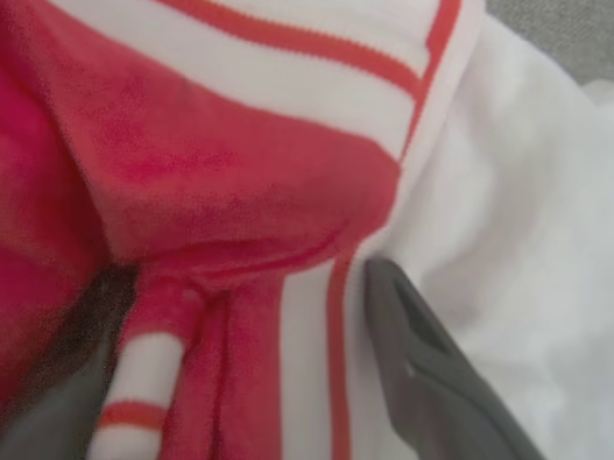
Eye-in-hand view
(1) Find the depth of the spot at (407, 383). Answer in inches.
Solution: 3.2in
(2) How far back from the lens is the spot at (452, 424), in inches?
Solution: 3.0in
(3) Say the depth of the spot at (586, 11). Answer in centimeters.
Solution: 13.1cm
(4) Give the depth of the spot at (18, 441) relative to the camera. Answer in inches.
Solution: 2.6in
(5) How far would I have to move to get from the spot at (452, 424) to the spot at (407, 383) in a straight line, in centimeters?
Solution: 0.9cm
